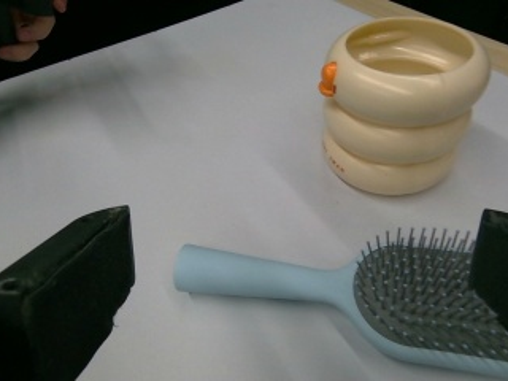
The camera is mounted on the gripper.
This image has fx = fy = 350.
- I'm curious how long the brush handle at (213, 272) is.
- 99 mm
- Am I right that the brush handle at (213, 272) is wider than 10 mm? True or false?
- True
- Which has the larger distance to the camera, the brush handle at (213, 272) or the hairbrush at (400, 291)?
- The brush handle
